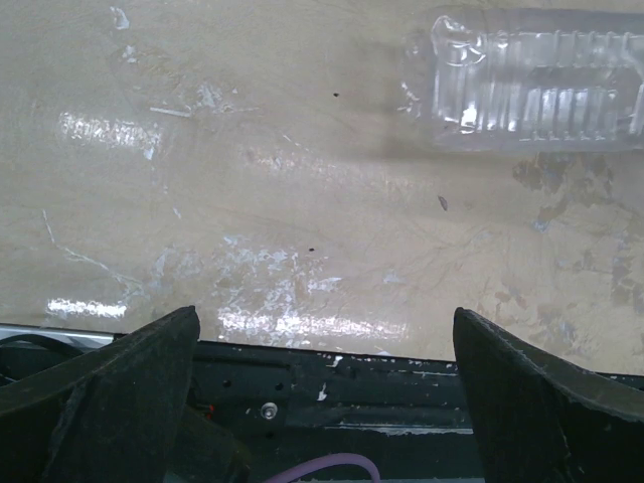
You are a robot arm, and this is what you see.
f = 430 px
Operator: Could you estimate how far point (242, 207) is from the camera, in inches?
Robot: 12.8 in.
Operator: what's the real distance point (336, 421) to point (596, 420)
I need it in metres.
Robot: 0.324 m.
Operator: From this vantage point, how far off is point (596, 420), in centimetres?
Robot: 6.4 cm.
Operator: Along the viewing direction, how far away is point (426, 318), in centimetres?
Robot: 38.0 cm.
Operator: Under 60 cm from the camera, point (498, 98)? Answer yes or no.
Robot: Yes.
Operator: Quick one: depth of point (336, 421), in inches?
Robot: 14.3 in.
